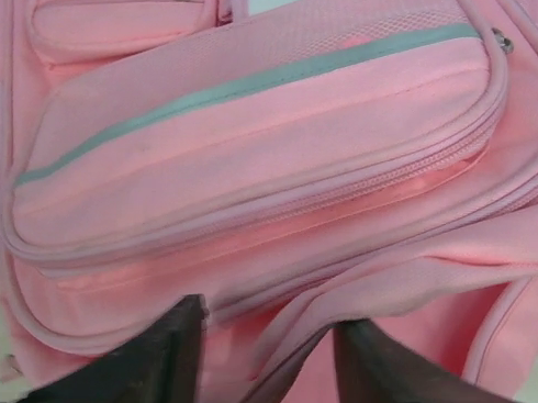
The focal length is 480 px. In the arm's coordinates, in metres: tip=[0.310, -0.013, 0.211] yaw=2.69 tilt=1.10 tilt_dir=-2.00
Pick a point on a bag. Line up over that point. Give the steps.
Bag: pixel (320, 161)
Where the gripper would land: (264, 310)
Offset right in the picture ≈ 0.018 m
Offset up in the picture ≈ 0.043 m
Picture right, in the arm's axes = (cos(yaw), sin(yaw)) = (cos(2.69), sin(2.69)) = (-0.900, 0.436)
Picture up, in the arm's axes = (-sin(yaw), cos(yaw)) = (-0.436, -0.900)
Move = offset right × picture right + offset up × picture up = 0.018 × (-0.900, 0.436) + 0.043 × (-0.436, -0.900) = (-0.035, -0.031) m
Goal = tip + move = (0.310, -0.013) + (-0.035, -0.031) = (0.275, -0.044) m
Distance to move = √((-0.035)² + (-0.031)²) = 0.047 m
Already lined up (within 0.02 m)? 0.047 ≥ 0.02, so no
